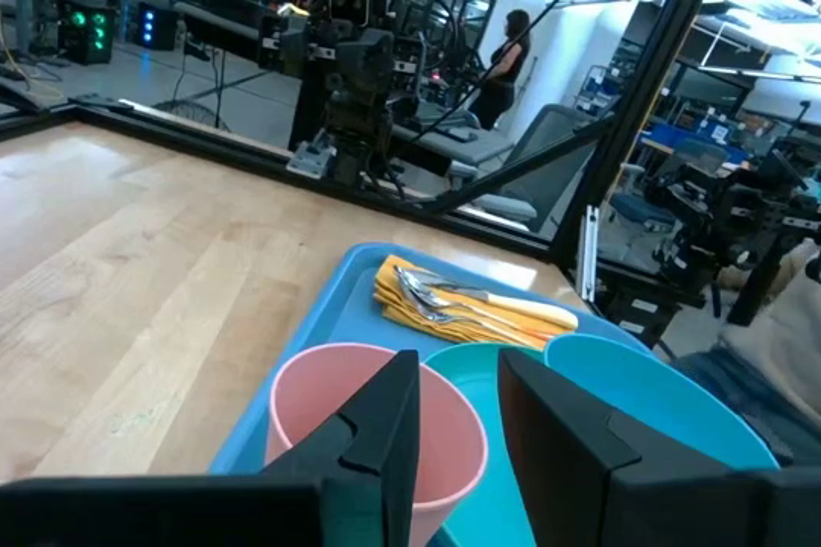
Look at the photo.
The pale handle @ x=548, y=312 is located 43.2 cm from the end effector's fingertips.
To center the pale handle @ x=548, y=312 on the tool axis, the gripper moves 13.6 cm to the right and 15.5 cm down.
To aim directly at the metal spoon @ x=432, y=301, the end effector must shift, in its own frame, down.
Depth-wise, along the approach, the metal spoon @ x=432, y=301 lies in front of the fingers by 35.1 cm.
